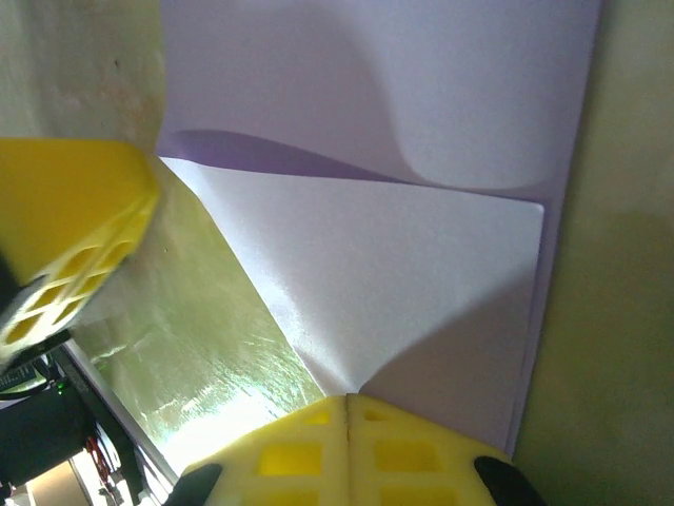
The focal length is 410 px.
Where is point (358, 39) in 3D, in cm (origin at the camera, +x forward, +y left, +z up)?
(6.5, -0.3, 3.4)

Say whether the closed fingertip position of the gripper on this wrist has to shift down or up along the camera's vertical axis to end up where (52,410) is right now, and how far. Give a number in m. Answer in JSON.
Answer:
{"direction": "down", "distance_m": 0.091}

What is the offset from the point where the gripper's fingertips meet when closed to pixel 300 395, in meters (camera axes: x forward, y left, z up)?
(0.017, 0.012, -0.001)

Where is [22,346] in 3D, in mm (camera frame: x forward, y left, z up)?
(116, 91, -26)

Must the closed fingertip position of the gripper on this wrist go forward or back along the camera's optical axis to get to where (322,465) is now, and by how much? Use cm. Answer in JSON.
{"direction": "back", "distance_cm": 2.9}

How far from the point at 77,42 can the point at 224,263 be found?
103 mm

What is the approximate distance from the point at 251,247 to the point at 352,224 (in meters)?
0.036

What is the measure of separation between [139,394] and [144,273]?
0.104 m

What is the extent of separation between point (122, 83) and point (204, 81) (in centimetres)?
5.0

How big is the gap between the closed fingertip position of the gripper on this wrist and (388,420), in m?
0.017

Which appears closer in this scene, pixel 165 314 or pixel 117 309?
pixel 165 314

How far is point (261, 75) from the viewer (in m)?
0.083

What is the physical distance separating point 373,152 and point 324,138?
1.2 cm

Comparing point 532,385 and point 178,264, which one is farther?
point 178,264

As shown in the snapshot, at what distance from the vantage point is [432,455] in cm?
6.9

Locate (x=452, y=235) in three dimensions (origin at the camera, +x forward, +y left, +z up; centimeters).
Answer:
(6.3, -1.7, 0.3)

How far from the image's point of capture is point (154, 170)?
13.1 cm

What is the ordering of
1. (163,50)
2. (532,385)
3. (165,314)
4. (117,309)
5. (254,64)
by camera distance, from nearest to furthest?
1. (532,385)
2. (254,64)
3. (163,50)
4. (165,314)
5. (117,309)

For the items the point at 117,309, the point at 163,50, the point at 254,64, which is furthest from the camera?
the point at 117,309

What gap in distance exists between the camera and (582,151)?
0.048 meters

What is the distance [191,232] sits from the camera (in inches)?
4.95

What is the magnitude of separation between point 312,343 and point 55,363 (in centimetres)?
40.1

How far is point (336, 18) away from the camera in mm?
66

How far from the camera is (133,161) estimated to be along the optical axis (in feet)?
0.356

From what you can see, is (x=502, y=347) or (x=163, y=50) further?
(x=163, y=50)

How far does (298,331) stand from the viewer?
100mm

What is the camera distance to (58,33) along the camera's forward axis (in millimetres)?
154
